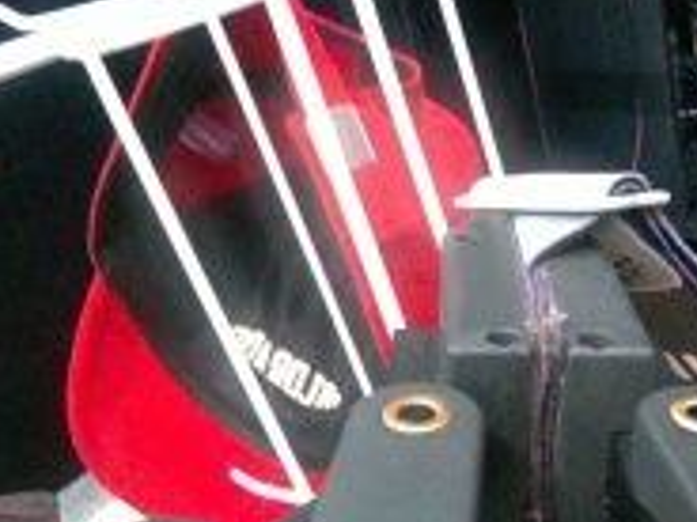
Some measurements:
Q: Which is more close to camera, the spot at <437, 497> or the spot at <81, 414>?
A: It's the spot at <437, 497>.
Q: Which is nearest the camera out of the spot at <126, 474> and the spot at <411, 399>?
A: Pretty sure it's the spot at <411, 399>.
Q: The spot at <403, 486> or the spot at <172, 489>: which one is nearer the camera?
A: The spot at <403, 486> is nearer.
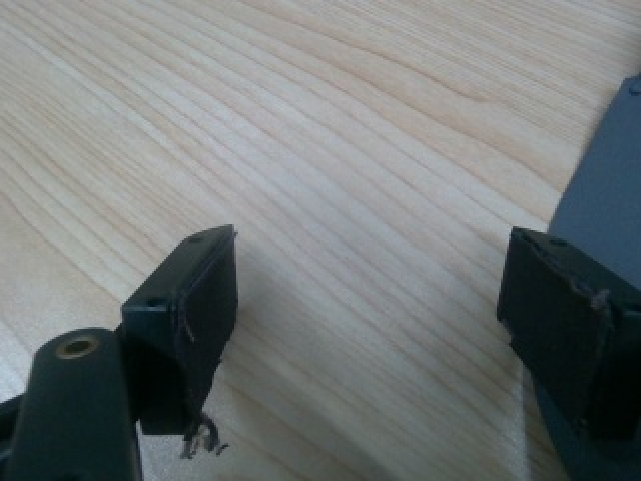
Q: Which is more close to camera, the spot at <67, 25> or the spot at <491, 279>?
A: It's the spot at <491, 279>.
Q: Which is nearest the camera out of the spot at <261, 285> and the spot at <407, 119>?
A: Pretty sure it's the spot at <261, 285>.
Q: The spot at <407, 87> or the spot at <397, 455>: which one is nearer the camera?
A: The spot at <397, 455> is nearer.
